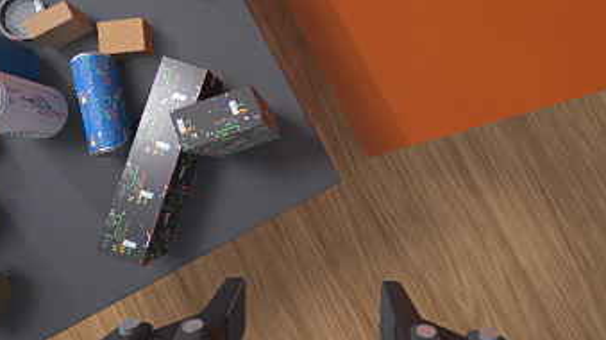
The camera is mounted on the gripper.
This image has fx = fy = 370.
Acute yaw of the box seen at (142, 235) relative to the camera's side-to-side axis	72 deg
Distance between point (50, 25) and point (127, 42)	95 millimetres
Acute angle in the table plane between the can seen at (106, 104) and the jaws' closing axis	75 deg
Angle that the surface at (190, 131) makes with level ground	0 deg
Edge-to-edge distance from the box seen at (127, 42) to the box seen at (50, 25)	20 millimetres
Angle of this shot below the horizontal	87 deg
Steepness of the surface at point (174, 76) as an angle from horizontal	0 deg
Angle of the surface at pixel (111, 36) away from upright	90 deg
